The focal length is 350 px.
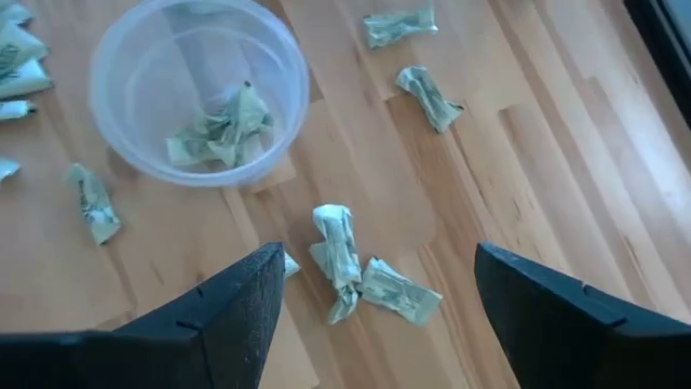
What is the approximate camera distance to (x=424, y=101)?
285mm

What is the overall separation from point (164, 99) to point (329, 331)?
20.7cm

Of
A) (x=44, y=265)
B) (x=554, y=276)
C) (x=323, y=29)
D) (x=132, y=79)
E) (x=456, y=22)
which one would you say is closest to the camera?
(x=554, y=276)

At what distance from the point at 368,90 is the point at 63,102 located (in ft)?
0.73

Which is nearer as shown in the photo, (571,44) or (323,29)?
(323,29)

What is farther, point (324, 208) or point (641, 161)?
point (641, 161)

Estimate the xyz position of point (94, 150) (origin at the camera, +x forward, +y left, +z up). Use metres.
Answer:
(0.243, 0.180, 0.031)

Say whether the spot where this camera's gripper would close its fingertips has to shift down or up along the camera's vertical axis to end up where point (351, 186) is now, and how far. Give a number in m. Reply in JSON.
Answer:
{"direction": "up", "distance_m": 0.025}

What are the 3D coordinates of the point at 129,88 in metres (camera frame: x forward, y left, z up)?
(0.188, 0.121, 0.058)

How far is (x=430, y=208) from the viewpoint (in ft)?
0.92

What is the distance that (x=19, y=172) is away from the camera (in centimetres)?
23.3

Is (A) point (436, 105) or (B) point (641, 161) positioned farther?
(B) point (641, 161)

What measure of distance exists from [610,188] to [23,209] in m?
0.46

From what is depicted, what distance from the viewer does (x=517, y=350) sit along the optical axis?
0.08 metres

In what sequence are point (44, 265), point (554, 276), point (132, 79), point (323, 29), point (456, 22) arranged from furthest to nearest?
point (456, 22) > point (323, 29) > point (44, 265) > point (132, 79) > point (554, 276)

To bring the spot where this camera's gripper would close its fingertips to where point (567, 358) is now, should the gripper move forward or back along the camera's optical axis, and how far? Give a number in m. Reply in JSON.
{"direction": "back", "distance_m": 0.041}

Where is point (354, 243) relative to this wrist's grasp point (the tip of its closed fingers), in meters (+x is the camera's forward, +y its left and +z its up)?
(0.155, 0.008, -0.018)

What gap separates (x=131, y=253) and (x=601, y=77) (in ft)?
1.39

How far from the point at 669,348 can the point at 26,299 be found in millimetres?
311

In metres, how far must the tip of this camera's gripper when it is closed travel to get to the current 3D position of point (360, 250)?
0.16

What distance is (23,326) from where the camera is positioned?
0.22 m

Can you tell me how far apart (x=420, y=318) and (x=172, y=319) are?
0.757ft

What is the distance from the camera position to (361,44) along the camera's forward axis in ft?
0.95

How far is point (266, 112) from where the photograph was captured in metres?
0.27

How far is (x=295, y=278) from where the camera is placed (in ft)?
0.83

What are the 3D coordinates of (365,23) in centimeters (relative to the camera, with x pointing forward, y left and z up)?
(29.1, -1.2, 14.3)

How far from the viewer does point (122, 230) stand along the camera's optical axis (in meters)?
0.24
